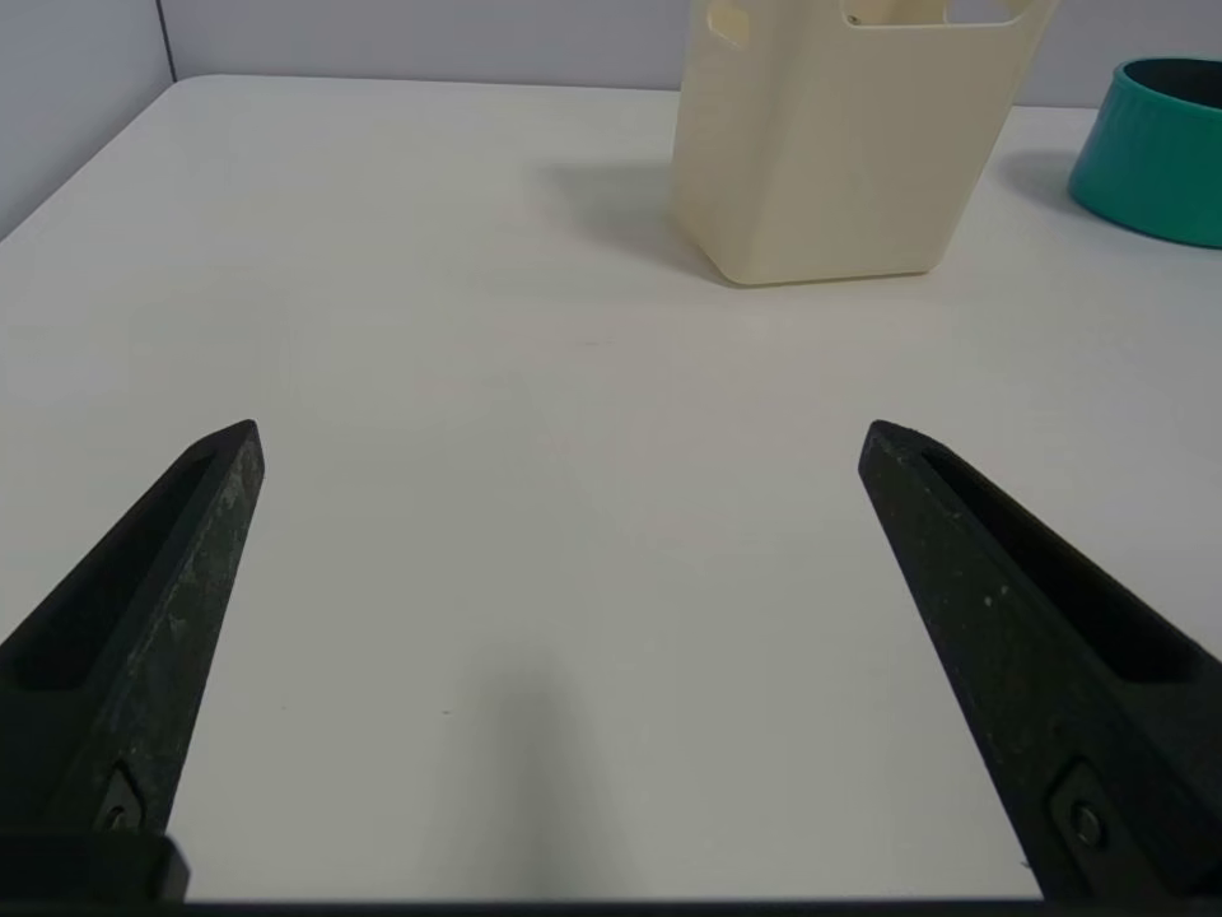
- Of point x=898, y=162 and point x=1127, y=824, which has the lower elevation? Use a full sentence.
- The one that's lower is point x=898, y=162.
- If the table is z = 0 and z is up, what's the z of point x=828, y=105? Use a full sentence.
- Point x=828, y=105 is 0.080 m above the table.
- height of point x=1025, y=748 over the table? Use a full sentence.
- Measured up from the table, point x=1025, y=748 is at 0.104 m.
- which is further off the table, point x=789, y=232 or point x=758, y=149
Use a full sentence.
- The one that's higher is point x=758, y=149.
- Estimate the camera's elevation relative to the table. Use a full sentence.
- The camera is 0.182 m above the table.
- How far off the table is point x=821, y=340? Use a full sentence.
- Measured up from the table, point x=821, y=340 is at 0.000 m.
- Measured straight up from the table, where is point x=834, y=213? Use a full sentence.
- Measured up from the table, point x=834, y=213 is at 0.034 m.
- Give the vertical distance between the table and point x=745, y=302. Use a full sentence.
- Relative to the table, the height of point x=745, y=302 is 0.000 m.
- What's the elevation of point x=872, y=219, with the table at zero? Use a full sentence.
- Relative to the table, the height of point x=872, y=219 is 0.030 m.
